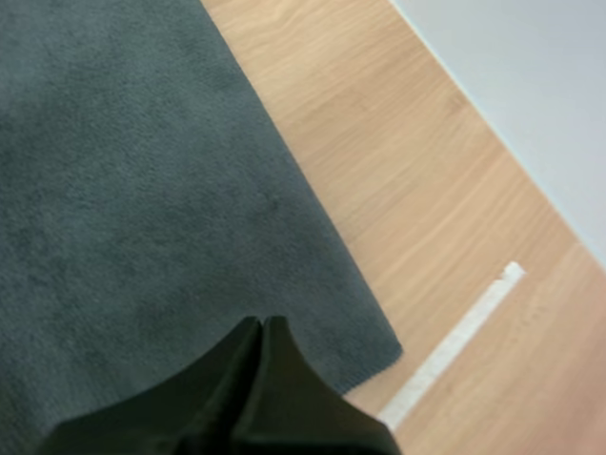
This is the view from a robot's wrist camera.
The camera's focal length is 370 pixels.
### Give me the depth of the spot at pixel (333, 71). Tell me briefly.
23.8 centimeters.

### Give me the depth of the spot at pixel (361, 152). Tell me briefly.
23.1 centimeters.

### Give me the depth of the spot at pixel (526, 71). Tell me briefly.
22.3 centimeters.

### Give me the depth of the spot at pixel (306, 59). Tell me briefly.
23.3 centimeters.

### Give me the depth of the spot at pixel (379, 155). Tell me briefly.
23.5 centimeters.

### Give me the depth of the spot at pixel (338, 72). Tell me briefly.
23.8 centimeters.

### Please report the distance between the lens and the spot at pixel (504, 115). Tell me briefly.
The depth is 25.1 centimeters.

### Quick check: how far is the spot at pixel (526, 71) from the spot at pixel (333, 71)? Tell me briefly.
Close to 11.8 centimeters.

